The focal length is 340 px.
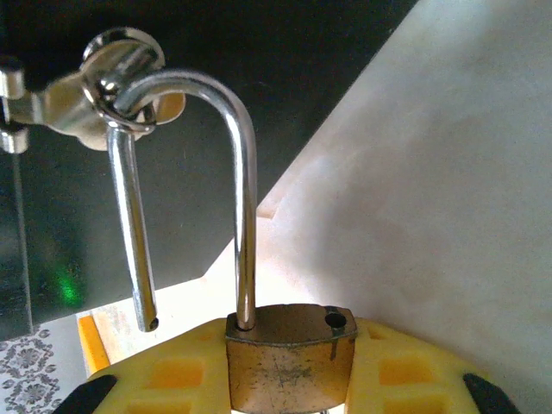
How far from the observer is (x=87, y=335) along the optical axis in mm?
405

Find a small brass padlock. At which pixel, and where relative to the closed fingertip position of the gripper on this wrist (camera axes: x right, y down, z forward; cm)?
[290,362], offset (0.3, -0.1, -1.8)

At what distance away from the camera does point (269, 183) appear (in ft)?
0.38

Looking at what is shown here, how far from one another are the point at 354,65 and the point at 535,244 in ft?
0.18

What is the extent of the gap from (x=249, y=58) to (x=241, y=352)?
0.216 feet

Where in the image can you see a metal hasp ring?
(121,82)

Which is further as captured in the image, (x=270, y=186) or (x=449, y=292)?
(x=270, y=186)

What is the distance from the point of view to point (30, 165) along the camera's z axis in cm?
7.4

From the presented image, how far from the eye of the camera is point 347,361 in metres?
0.07

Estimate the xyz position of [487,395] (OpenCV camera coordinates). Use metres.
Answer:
(0.036, 0.032, 0.057)

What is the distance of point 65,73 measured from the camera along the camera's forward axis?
6.2cm

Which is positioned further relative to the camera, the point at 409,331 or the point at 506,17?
the point at 409,331

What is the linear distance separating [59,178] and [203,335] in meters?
0.05

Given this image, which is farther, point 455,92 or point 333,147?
point 333,147

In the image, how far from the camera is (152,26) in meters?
0.06

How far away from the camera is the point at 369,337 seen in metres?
0.08

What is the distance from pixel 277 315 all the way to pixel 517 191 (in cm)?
5.9

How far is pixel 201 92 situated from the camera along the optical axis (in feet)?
0.21

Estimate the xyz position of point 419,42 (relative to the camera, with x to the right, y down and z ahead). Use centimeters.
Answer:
(3.1, -3.7, 7.3)
